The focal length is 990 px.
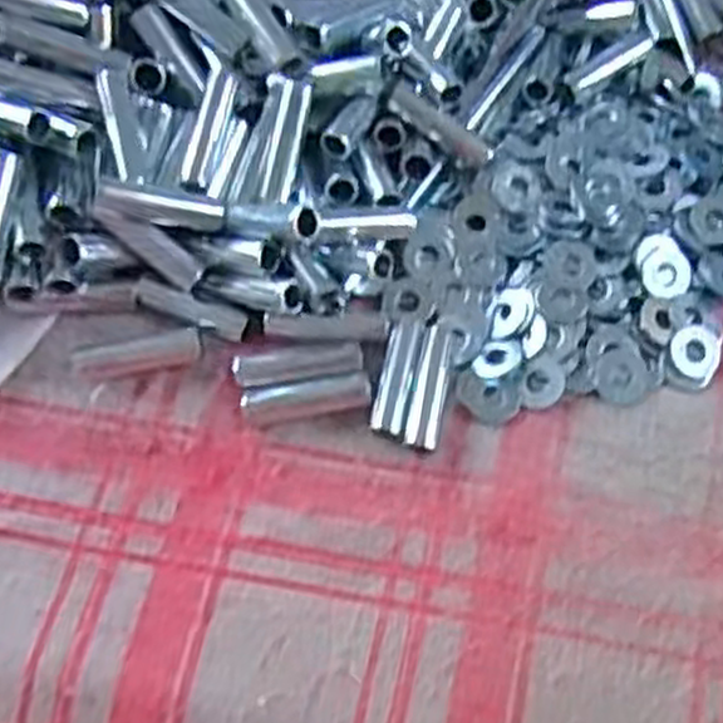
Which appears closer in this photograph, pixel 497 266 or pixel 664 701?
pixel 664 701

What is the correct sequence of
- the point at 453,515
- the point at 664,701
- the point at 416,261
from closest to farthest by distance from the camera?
the point at 664,701 → the point at 453,515 → the point at 416,261

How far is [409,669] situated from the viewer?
0.979 feet

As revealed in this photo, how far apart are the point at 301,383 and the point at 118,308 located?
71mm

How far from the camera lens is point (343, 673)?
0.978ft

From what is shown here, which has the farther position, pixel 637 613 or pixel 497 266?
pixel 497 266

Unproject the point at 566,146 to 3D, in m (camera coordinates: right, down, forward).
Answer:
(0.076, -0.079, 0.362)

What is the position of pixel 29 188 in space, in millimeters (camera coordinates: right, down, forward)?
(-109, -56, 340)

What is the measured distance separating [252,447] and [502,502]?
0.280 feet

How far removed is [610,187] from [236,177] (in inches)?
5.24

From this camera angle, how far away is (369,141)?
1.182 ft

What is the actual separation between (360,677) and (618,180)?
0.196m

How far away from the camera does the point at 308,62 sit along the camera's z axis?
1.169 ft

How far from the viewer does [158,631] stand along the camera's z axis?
1.006 feet

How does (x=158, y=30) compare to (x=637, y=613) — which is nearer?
(x=637, y=613)

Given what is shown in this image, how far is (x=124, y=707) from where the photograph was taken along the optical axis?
0.300 metres

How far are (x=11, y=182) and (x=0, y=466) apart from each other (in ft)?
0.302

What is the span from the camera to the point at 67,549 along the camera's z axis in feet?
1.048

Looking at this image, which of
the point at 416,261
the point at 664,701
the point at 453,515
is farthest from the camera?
the point at 416,261

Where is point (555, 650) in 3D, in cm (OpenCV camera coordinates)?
(6.0, 8.9, 29.8)

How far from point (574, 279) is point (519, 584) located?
0.356 feet

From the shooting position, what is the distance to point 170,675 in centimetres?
30.1

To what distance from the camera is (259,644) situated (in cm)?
30.4
